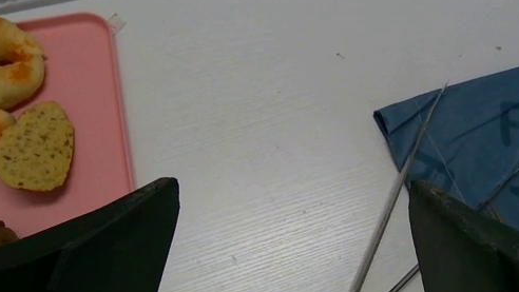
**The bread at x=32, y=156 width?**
My estimate is 3.2 inches.

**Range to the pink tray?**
It's about 17.4 inches away.

